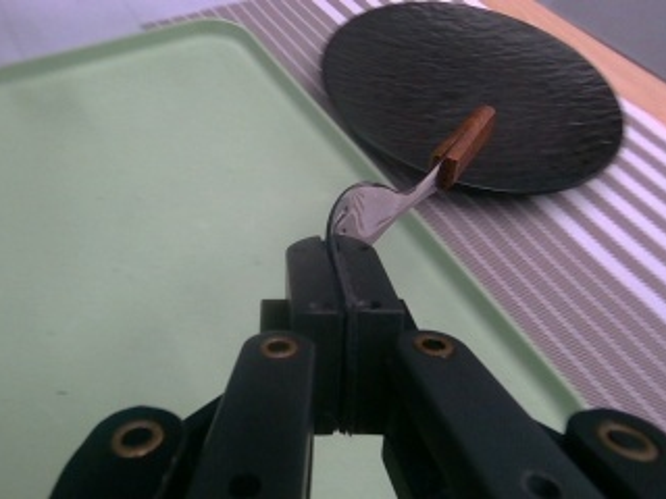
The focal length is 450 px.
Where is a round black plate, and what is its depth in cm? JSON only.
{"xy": [423, 59], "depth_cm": 34.5}
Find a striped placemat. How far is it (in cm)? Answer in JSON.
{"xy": [598, 258], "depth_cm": 26.0}
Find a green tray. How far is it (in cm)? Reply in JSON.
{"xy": [90, 186], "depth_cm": 26.4}
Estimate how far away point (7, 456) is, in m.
0.182
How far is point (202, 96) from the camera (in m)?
0.315
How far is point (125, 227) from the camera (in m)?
0.249
